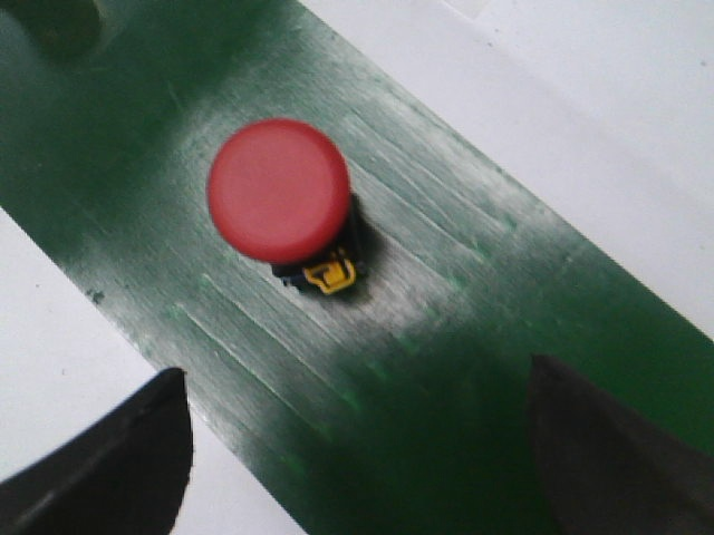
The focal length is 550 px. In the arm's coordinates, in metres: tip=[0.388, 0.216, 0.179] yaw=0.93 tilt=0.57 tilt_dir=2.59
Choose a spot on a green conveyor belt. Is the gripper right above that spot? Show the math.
Green conveyor belt: at (370, 401)
Where the gripper would land: (380, 391)
Offset right in the image ≈ -0.003 m
Offset up in the image ≈ -0.004 m
Image right, in the arm's axes = (cos(yaw), sin(yaw)) = (cos(0.93), sin(0.93)) = (0.598, 0.802)
Image up, in the arm's axes = (-sin(yaw), cos(yaw)) = (-0.802, 0.598)
Move = offset right × image right + offset up × image up = -0.003 × (0.598, 0.802) + (-0.004) × (-0.802, 0.598) = (0.001, -0.005) m
New position = tip + move = (0.388, 0.216) + (0.001, -0.005) = (0.389, 0.211) m
Distance to move = √(0.001² + (-0.005)²) = 0.005 m
Lined up (within 0.02 m)? 0.005 < 0.02, so yes
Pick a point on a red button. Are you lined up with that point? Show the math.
Red button: at (279, 181)
Where the gripper would land: (380, 391)
Offset right in the image ≈ -0.022 m
Offset up in the image ≈ 0.055 m
Image right, in the arm's axes = (cos(yaw), sin(yaw)) = (cos(0.93), sin(0.93)) = (0.598, 0.802)
Image up, in the arm's axes = (-sin(yaw), cos(yaw)) = (-0.802, 0.598)
Move = offset right × image right + offset up × image up = -0.022 × (0.598, 0.802) + 0.055 × (-0.802, 0.598) = (-0.057, 0.015) m
New position = tip + move = (0.388, 0.216) + (-0.057, 0.015) = (0.331, 0.231) m
Distance to move = √((-0.057)² + 0.015²) = 0.059 m
Lined up (within 0.02 m)? 0.059 ≥ 0.02, so no
